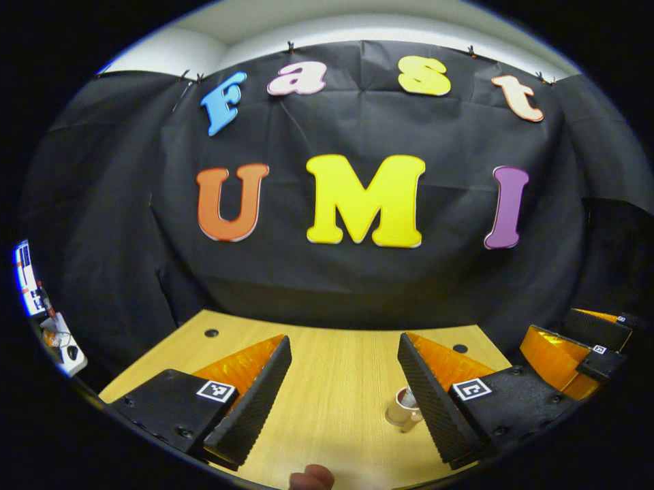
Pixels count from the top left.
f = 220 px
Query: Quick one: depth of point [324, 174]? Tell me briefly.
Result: The estimated depth of point [324, 174] from the camera is 15.4 inches.
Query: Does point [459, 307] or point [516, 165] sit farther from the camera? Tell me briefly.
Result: From the camera's viewpoint, the farther of point [459, 307] and point [516, 165] is point [459, 307].
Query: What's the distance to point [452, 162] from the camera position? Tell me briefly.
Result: In this image, the depth of point [452, 162] is roughly 12.9 inches.
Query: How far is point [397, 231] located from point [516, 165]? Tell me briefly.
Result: A string stretched from point [397, 231] to point [516, 165] would measure 12.8 inches.
